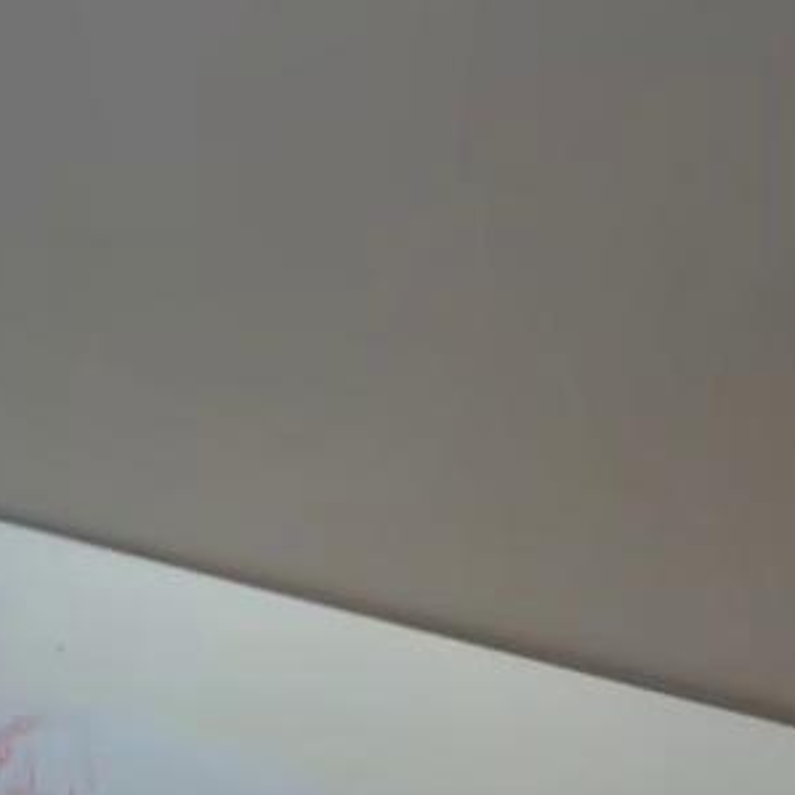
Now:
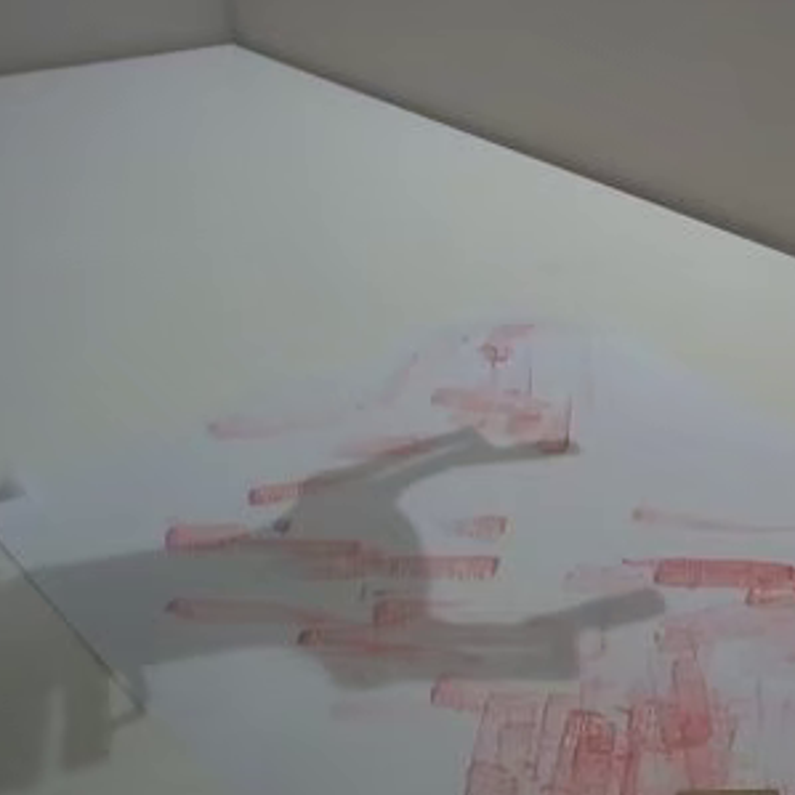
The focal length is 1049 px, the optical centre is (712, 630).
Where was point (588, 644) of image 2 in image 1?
out of view
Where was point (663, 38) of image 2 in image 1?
[139, 435]
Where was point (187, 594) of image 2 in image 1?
out of view
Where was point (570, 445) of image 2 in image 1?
out of view
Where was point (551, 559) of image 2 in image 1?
out of view
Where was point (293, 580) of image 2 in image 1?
out of view
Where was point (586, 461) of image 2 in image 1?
out of view
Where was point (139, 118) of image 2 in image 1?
out of view
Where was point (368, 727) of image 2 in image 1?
out of view
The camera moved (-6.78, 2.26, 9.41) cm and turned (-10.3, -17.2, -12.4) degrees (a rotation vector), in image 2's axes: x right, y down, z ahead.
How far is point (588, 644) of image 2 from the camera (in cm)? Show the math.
Same point in image 1: out of view, so can't triangulate
Depth by eye: about 26.3 cm
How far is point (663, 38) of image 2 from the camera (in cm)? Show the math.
Same point in image 1: (139, 435)
Lens distortion: small
Without the rotation = (139, 435) rotated by (10.3, 17.2, 12.4) degrees = (548, 180)
Parallax in y = 180 - 38 = 142 px
Pixels from centre = 180 - 630 = -450 px
Depth = (focal length * move down - pixels from centre * move ahead) / parallax = (1049 * 2.26 - (-450) * 9.41) / 142 = (2370.74 - (-4234.5)) / 142 = 6605.24 / 142 = 46.5 cm
